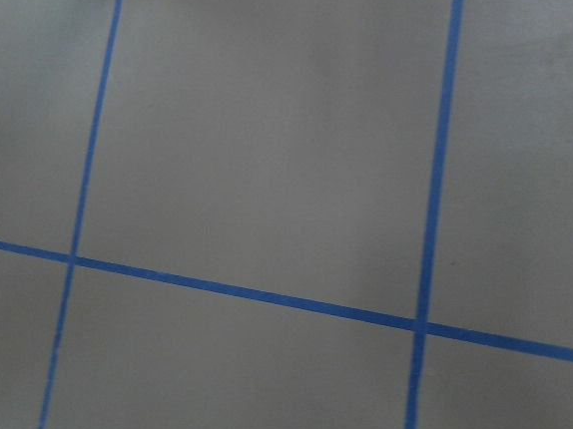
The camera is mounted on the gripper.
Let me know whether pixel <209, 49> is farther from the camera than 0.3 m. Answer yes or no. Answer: yes
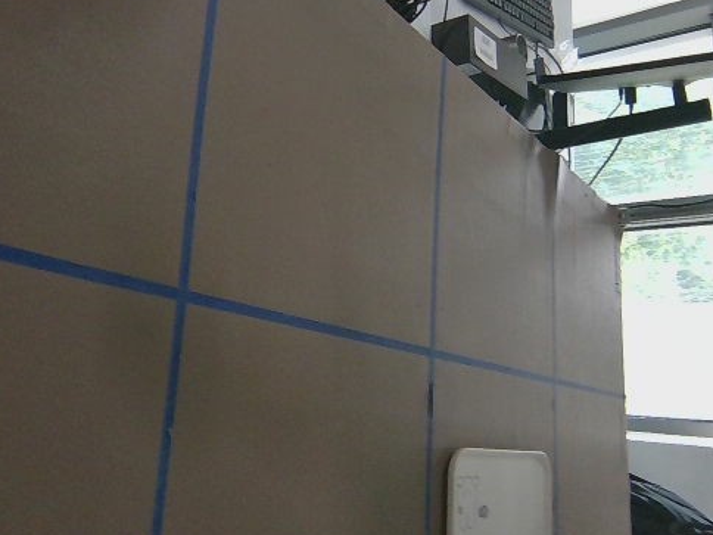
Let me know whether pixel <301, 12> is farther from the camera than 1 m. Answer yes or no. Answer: no
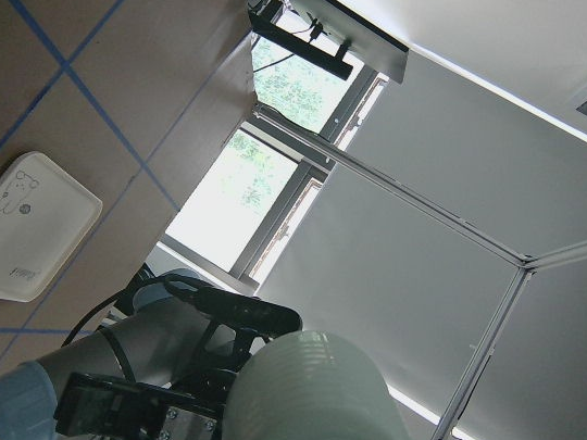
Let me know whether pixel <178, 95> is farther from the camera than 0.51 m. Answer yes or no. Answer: yes
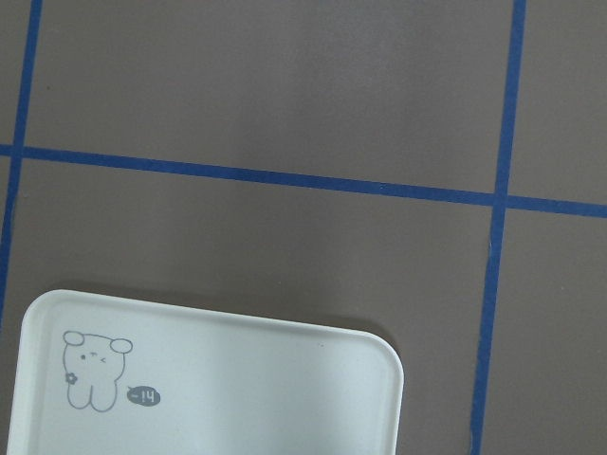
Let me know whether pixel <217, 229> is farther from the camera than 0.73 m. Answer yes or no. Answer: no
